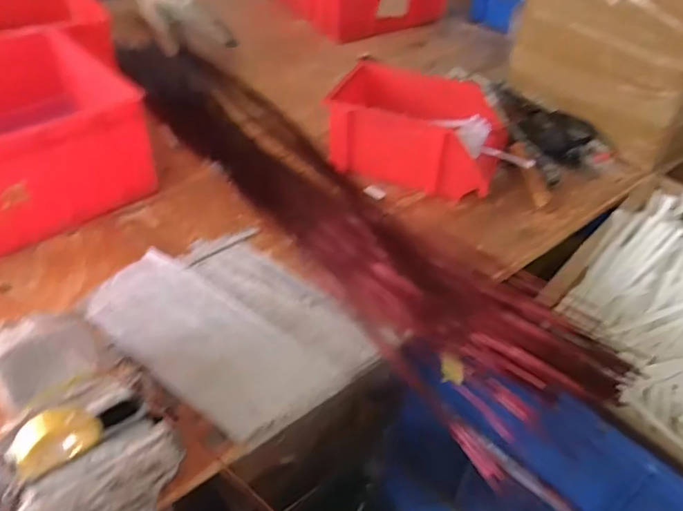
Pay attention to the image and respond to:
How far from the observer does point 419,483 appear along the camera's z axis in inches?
41.92

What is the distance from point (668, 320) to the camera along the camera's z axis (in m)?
0.752

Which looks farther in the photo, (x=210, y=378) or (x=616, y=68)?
(x=616, y=68)

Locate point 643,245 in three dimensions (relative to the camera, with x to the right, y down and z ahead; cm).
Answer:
(41.6, -1.4, 76.9)

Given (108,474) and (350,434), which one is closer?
(108,474)

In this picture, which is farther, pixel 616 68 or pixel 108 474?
pixel 616 68

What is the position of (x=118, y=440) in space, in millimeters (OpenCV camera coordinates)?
(-150, 124, 375)

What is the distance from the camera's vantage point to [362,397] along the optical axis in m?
1.253

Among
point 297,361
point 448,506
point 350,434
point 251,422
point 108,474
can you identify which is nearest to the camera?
point 108,474

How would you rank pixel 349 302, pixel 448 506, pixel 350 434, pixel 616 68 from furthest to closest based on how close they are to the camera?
pixel 350 434 > pixel 448 506 > pixel 616 68 > pixel 349 302

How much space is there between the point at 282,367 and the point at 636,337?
0.458 m

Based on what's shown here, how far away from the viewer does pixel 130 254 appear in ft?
2.252

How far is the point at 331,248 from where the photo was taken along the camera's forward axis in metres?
0.703

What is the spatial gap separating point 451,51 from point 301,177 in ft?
2.000

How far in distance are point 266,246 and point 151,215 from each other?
6.47 inches

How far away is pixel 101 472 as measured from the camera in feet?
1.185

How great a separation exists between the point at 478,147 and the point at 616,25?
0.860 ft

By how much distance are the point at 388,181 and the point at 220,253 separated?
0.856 feet

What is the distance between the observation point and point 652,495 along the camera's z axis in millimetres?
621

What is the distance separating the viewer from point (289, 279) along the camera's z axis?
67.2cm

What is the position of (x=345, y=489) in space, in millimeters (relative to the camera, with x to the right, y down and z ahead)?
(10, 513, 1226)

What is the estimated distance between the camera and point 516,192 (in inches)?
31.38

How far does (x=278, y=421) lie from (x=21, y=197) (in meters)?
0.409
